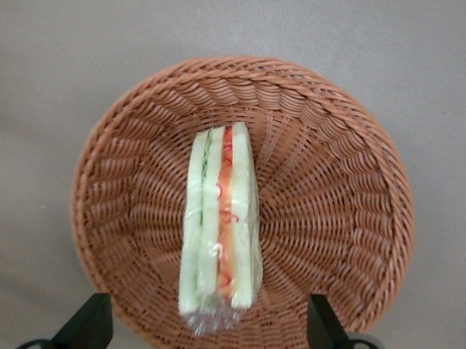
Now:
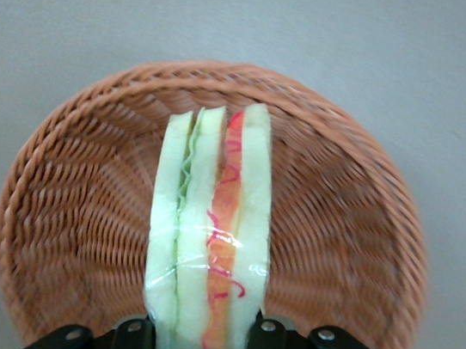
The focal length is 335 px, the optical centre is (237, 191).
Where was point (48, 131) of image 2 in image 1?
[116, 112]
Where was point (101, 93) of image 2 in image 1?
[159, 82]
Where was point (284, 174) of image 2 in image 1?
[300, 146]
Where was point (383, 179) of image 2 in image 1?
[378, 147]
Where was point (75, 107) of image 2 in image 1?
[138, 93]
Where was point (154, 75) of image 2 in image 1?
[200, 67]
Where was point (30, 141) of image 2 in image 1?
[102, 120]
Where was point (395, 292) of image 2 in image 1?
[390, 240]
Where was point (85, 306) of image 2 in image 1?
[137, 257]
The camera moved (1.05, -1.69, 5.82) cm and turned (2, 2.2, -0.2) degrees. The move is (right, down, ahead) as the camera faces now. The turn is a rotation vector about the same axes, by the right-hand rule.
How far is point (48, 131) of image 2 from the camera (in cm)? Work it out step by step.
In image 1: (116, 112)
Lens distortion: small
Corrected for the turn = (116, 112) rotated by (-2, -2.2, 0.2) degrees = (103, 123)
Disparity in x = 103 - 48 = 55 px
Pixels from centre = 103 - 237 = -134 px
Depth = (focal length * move right - pixels from centre * move ahead) / disparity = (335 * 1.05 - (-134) * 5.82) / 55 = (351.75 - (-779.88)) / 55 = 1131.63 / 55 = 20.6 cm
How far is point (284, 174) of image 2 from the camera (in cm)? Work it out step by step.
In image 1: (300, 146)
Lens distortion: small
Corrected for the turn = (300, 146) rotated by (-2, -2.2, 0.2) degrees = (287, 158)
Disparity in y = 158 - 174 = -16 px
Pixels from centre = 158 - 191 = -33 px
Depth = (focal length * move down - pixels from centre * move ahead) / disparity = (335 * (-1.69) - (-33) * 5.82) / (-16) = (-566.15 - (-192.06)) / (-16) = -374.09 / (-16) = 23.4 cm
